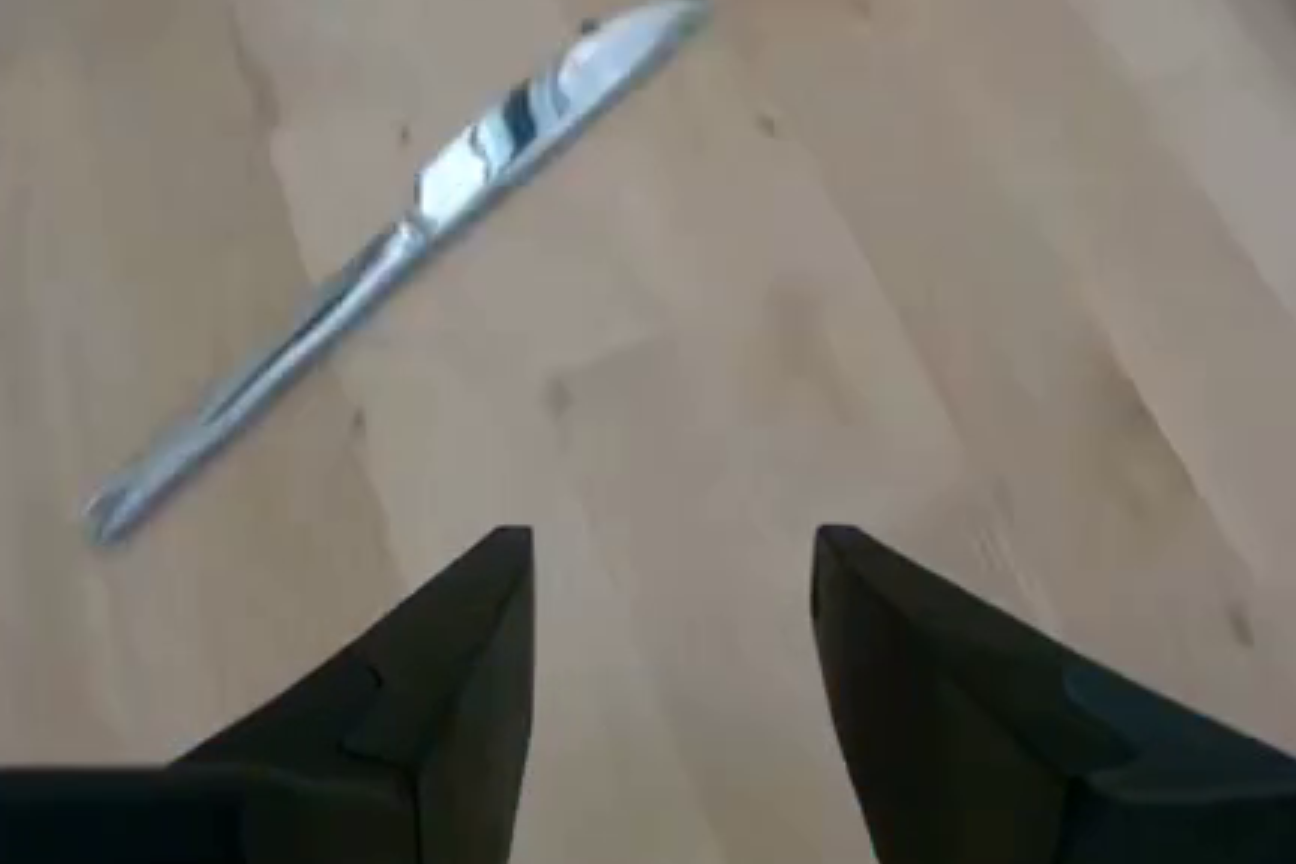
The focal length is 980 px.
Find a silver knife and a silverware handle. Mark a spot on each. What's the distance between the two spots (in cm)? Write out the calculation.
Silver knife: at (538, 118), depth ~ 27.6 cm
Silverware handle: at (358, 286), depth ~ 26.0 cm
Offset across the image ~ 6.8 cm
Depth offset = 27.6 - 26.0 = 1.6 cm
Straight-line distance = sqrt(offset across the image**2 + depth offset**2) = sqrt(6.8**2 + 1.6**2) = 7.0 cm
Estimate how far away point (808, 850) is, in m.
0.210
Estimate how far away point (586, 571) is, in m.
0.232
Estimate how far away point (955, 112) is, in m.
0.274
